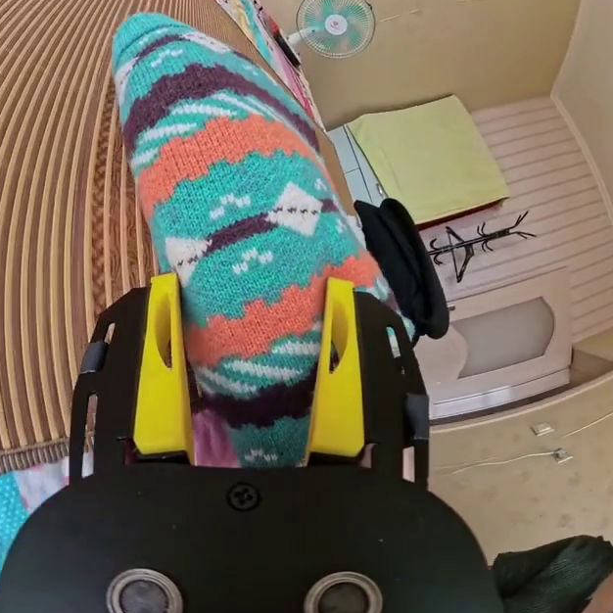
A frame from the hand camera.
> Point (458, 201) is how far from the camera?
The z-distance from the camera to point (458, 201) is 89.0 inches.
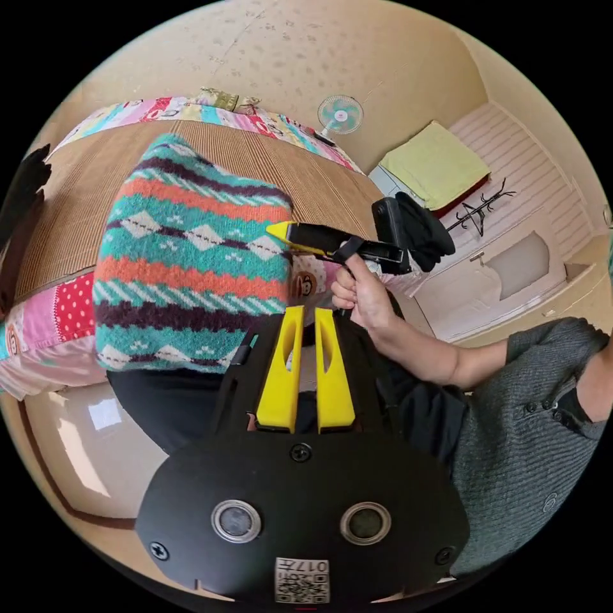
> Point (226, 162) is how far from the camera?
The z-distance from the camera to point (226, 162) is 21.1 inches.
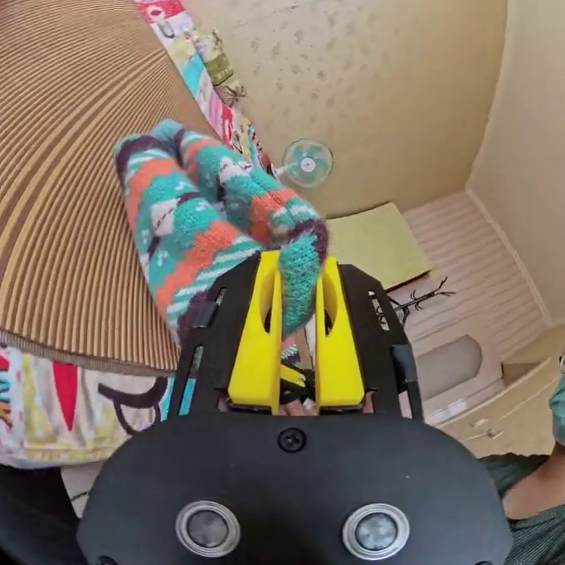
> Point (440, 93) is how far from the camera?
The z-distance from the camera to point (440, 93) is 62.5 inches.
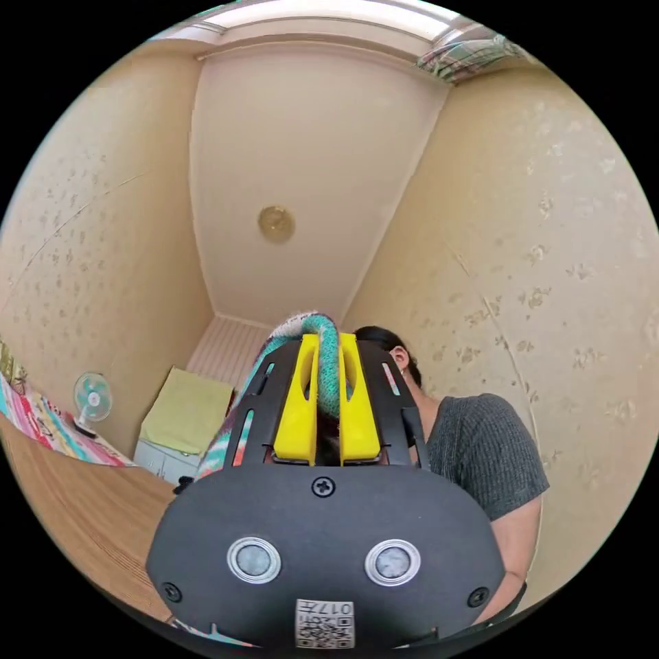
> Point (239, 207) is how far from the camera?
The z-distance from the camera to point (239, 207) is 85.8 inches.
